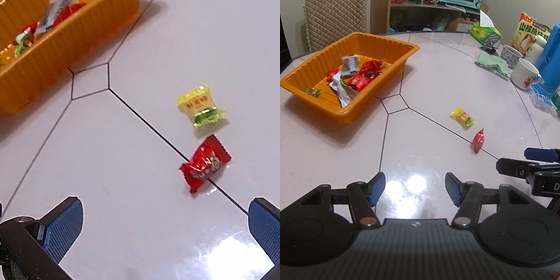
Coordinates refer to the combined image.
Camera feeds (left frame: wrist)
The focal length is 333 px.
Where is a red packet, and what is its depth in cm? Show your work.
Pixel: (205, 164)
Opposite edges: (185, 180), (222, 146)
Span in pixels = √((222 - 185)² + (180 - 146)²) = 50 px
Real span ≈ 3.8 cm
Distance = focal length · real span / span in pixels = 333 · 3.8 / 50 = 25.3 cm
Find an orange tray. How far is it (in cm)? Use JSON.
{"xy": [95, 25], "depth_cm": 38.1}
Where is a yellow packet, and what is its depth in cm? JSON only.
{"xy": [202, 109], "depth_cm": 28.3}
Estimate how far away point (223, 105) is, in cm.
29.8
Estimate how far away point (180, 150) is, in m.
0.28
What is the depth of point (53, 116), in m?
0.35
